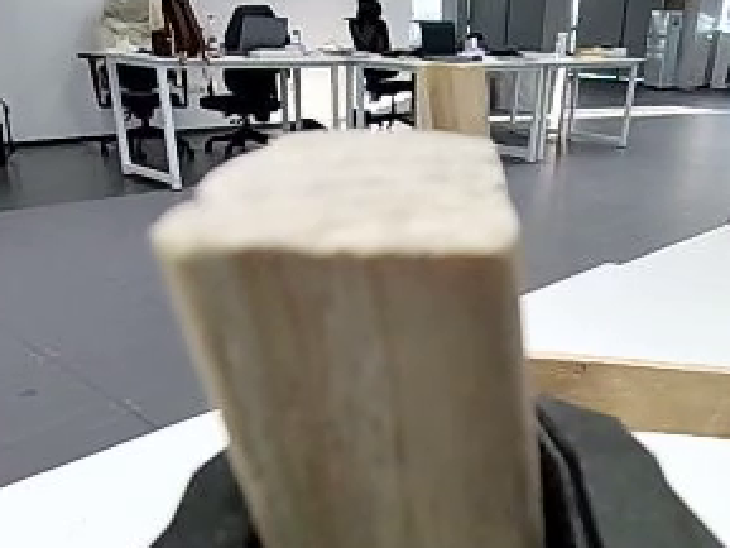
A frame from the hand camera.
Kindly provide the distance between the spot at pixel (279, 531) and the spot at pixel (450, 332). In meters, please. Return JSON. Answer: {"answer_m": 0.022}
How far back from the lens is the spot at pixel (279, 531)? In meters, please. Return JSON. Answer: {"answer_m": 0.061}
In this picture, how far from the camera is the spot at pixel (382, 460)? In meters, please. Return JSON. Answer: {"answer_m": 0.058}
What's the distance to the spot at pixel (450, 332) from the camera position? In meters, please. Return JSON. Answer: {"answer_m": 0.055}
